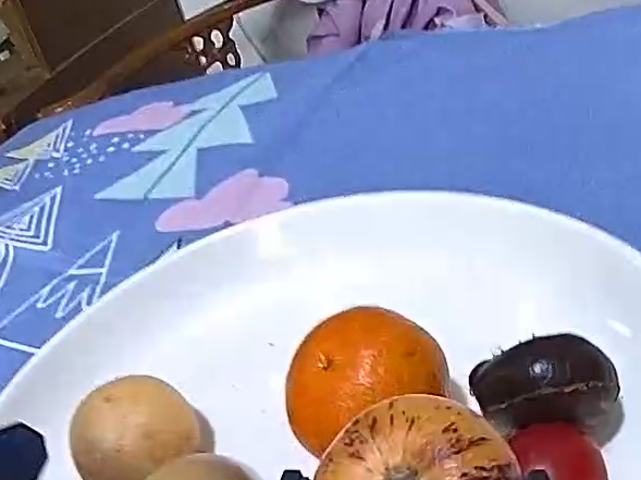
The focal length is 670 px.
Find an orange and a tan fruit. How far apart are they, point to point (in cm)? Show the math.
Orange: pixel (368, 356), depth ≈ 17.7 cm
Tan fruit: pixel (132, 425), depth ≈ 19.4 cm
Difference in the image plane ≈ 7.9 cm
Depth difference = 19.4 - 17.7 = 1.7 cm
Straight-line distance = √(difference in the image plane² + depth difference²) = √(7.9² + 1.7²) = 8.1 cm
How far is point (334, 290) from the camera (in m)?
0.253
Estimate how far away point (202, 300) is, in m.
0.255
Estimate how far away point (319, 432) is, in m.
0.178
